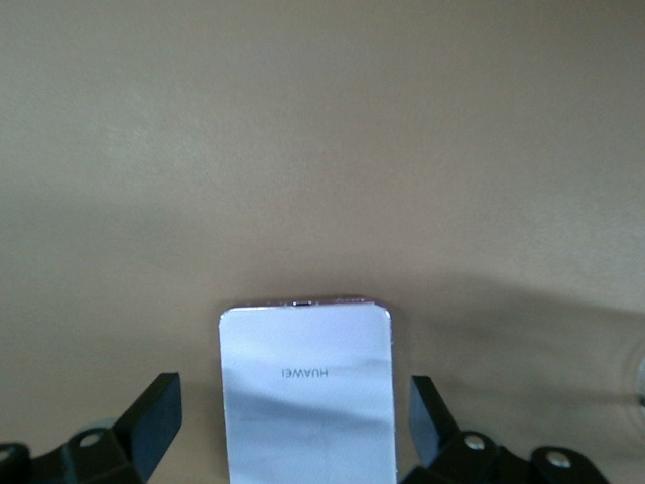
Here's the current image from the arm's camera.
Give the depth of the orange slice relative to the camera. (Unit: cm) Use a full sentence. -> This photo doesn't show any orange slice.
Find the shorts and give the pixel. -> No shorts in view, so I can't say.
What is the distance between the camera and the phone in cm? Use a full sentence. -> The estimated depth of the phone from the camera is 17.2 centimeters.
